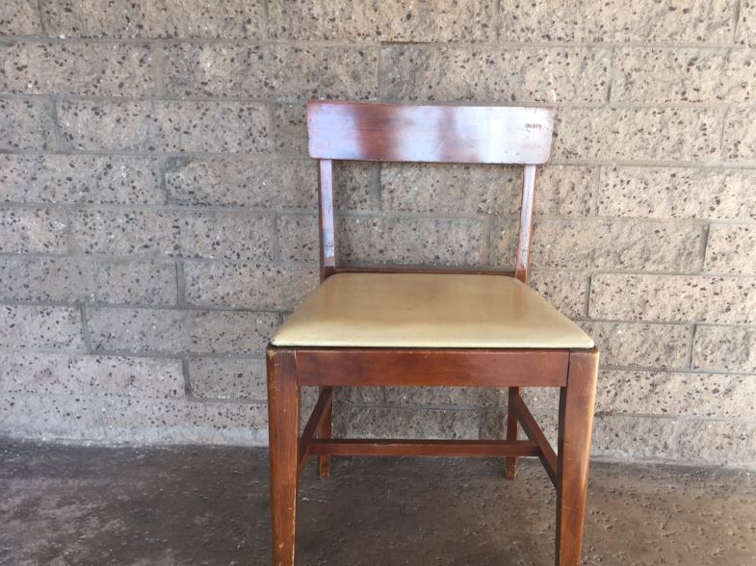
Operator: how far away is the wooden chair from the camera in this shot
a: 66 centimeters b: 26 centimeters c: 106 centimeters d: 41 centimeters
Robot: c
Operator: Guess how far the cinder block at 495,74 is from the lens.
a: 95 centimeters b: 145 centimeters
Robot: b
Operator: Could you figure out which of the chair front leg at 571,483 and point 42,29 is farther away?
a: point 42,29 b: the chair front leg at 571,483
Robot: a
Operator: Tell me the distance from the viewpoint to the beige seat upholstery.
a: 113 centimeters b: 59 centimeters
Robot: a
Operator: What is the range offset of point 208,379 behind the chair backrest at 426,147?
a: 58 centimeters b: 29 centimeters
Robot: b
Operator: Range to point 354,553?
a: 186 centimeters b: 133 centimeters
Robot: b
